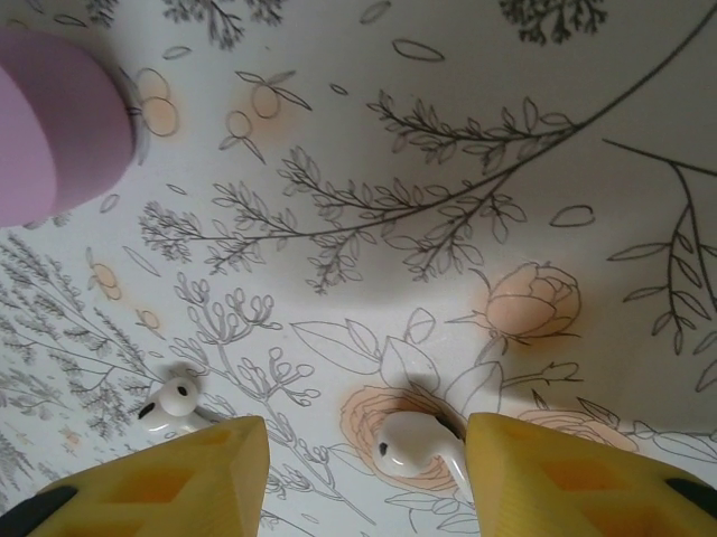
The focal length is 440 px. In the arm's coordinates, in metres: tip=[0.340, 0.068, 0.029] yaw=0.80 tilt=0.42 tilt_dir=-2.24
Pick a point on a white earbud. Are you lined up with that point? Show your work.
White earbud: at (168, 411)
Where the gripper would land: (398, 375)
Gap right in the picture ≈ -0.075 m
Gap up in the picture ≈ -0.031 m
Picture right, in the arm's axes = (cos(yaw), sin(yaw)) = (cos(0.80), sin(0.80)) = (0.697, 0.717)
Picture up, in the arm's axes = (-sin(yaw), cos(yaw)) = (-0.717, 0.697)
Move = gap right * picture right + gap up * picture up = -0.075 * (0.697, 0.717) + (-0.031) * (-0.717, 0.697) = (-0.030, -0.075) m
New position = tip + move = (0.340, 0.068) + (-0.030, -0.075) = (0.310, -0.007) m
Length of the move = sqrt((-0.030)^2 + (-0.075)^2) = 0.081 m
Lined up (within 0.02 m)? 0.081 >= 0.02, so no
